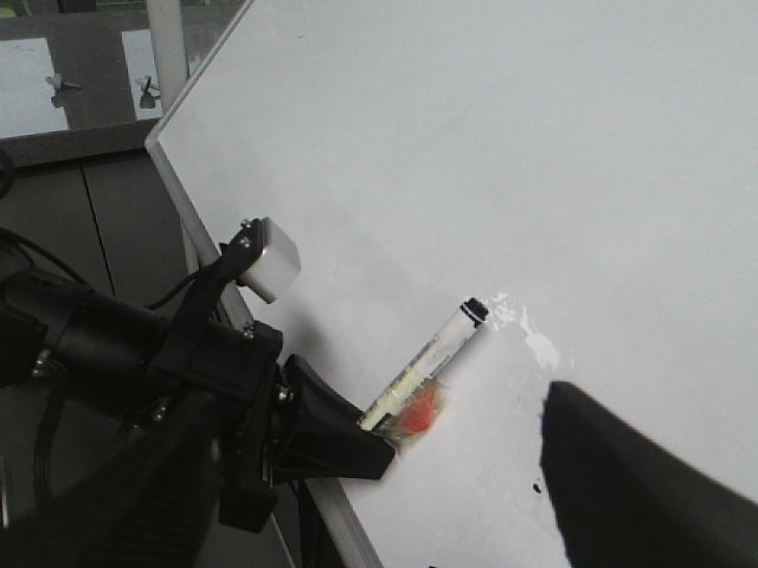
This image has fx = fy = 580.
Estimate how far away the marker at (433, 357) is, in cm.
32.4
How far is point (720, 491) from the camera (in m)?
0.075
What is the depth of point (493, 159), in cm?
37.6
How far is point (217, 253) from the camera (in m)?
0.552
